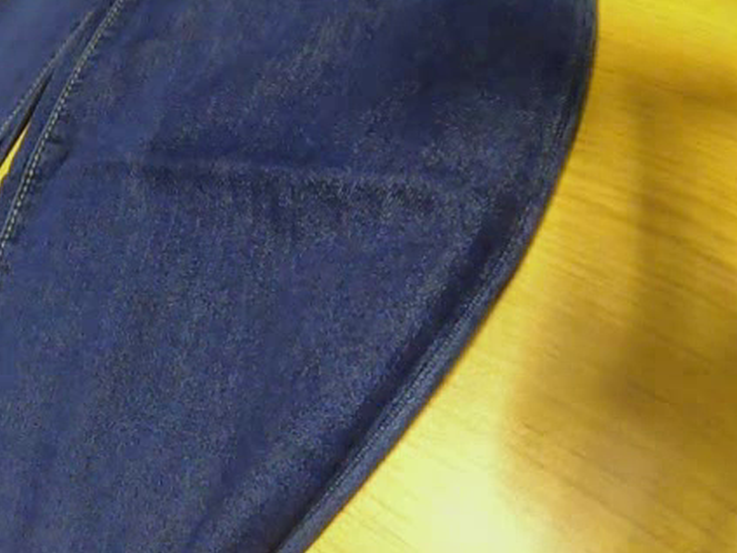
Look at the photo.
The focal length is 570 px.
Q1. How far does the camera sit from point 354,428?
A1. About 4.9 in.

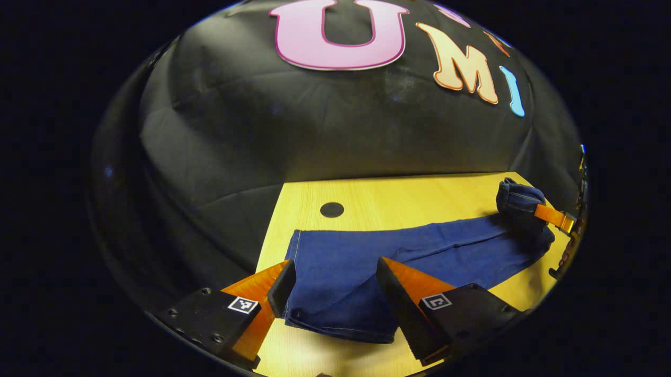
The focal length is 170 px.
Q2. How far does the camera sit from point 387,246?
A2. About 11.8 in.

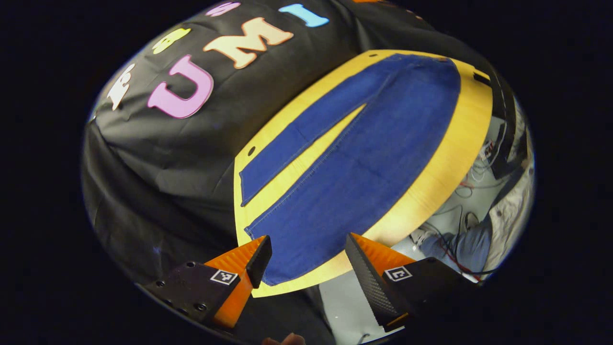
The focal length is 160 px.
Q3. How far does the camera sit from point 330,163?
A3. About 13.5 in.

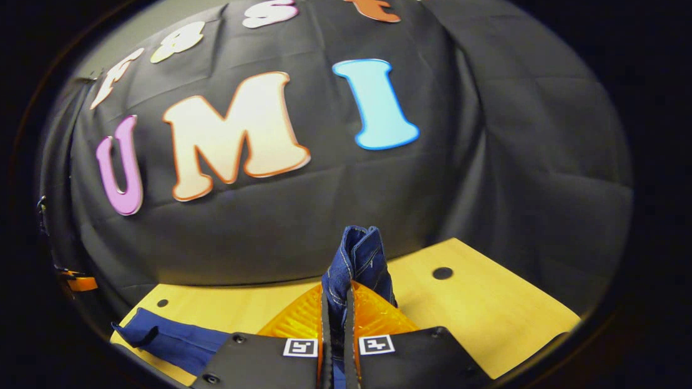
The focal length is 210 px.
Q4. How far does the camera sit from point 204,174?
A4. About 17.0 in.

